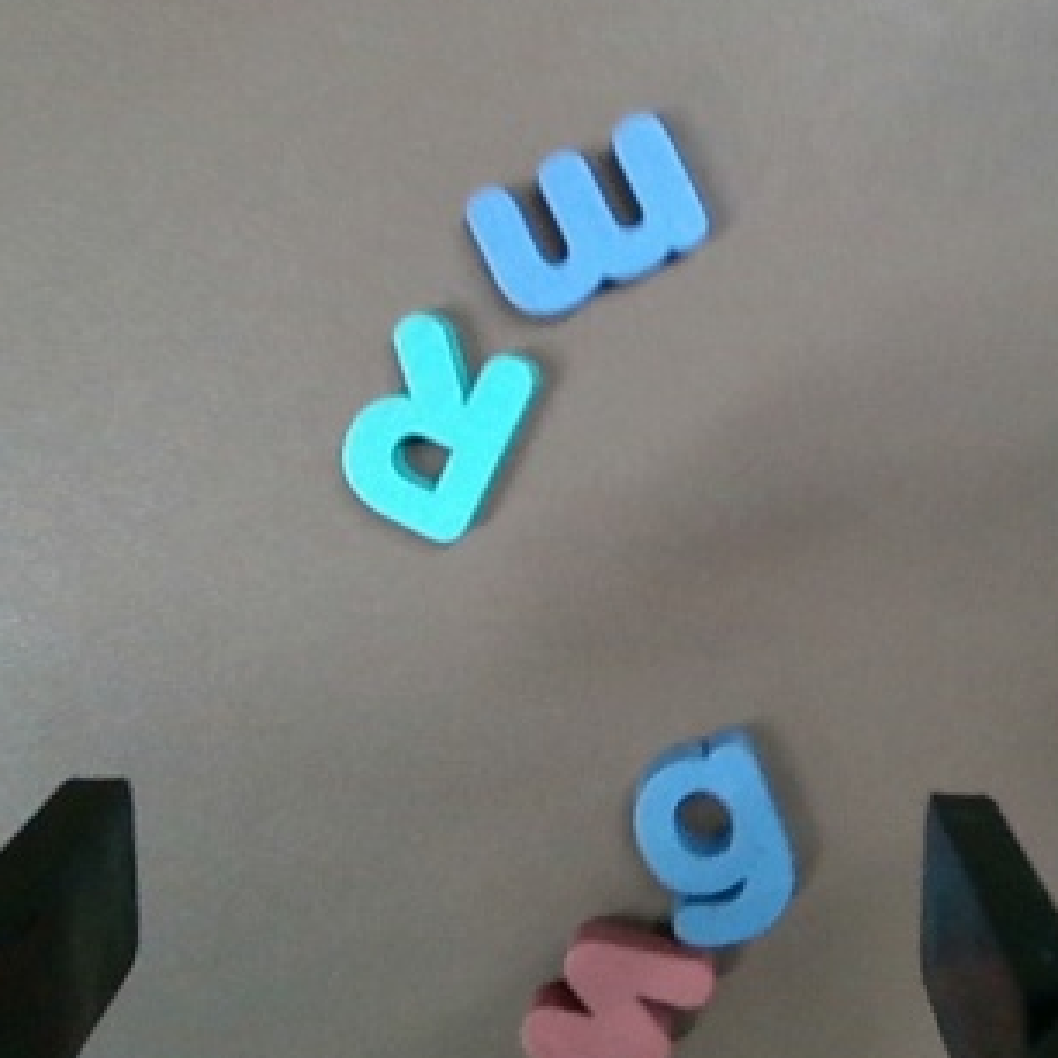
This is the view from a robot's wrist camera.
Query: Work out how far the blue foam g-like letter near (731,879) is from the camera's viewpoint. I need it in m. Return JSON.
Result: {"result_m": 0.227}
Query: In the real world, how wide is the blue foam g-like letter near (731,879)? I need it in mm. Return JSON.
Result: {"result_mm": 24}
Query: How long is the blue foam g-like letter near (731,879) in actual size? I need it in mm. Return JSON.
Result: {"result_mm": 35}
